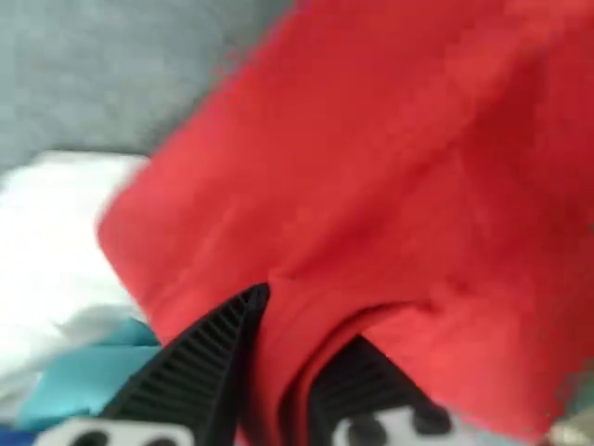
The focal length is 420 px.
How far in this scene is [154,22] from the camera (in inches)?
8.22

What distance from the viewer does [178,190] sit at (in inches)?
7.97

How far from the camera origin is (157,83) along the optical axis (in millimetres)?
216

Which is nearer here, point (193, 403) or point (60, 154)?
point (193, 403)

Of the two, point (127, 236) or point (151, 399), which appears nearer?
point (151, 399)

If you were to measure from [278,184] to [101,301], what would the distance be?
4.63 inches

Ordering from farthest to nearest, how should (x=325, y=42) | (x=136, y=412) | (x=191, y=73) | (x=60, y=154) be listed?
1. (x=60, y=154)
2. (x=191, y=73)
3. (x=325, y=42)
4. (x=136, y=412)

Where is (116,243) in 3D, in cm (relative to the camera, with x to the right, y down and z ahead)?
(-8.8, 1.0, 20.7)

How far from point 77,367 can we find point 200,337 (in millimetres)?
128

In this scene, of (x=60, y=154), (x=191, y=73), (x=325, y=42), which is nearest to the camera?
(x=325, y=42)

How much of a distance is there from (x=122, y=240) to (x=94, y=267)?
34 millimetres

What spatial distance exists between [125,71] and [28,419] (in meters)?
0.17

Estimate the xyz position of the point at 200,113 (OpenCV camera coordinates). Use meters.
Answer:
(-0.046, -0.053, 0.201)

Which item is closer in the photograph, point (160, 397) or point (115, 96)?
point (160, 397)

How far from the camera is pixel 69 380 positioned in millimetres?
194

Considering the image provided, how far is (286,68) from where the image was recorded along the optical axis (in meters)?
0.19

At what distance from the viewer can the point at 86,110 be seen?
225mm

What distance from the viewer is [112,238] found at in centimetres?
20.8

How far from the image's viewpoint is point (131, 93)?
21.9cm

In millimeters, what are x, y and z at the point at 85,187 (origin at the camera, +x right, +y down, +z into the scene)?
(-111, -20, 224)

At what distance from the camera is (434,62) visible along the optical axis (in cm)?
18.1

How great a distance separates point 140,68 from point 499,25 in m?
0.17
